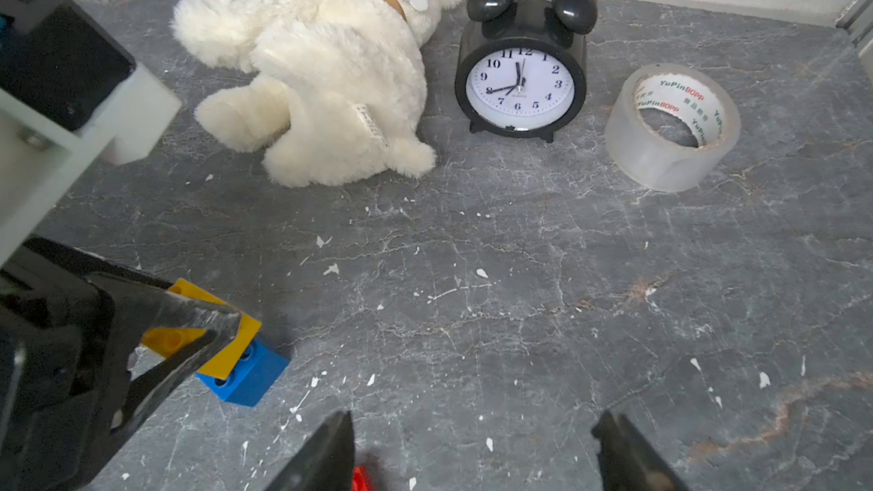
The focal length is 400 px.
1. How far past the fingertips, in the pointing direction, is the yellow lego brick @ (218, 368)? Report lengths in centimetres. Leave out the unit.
8.5
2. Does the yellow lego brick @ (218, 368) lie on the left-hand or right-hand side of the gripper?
left
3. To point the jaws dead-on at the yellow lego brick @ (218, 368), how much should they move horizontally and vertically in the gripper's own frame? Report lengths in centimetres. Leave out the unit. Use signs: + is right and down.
[-13.7, 7.6]
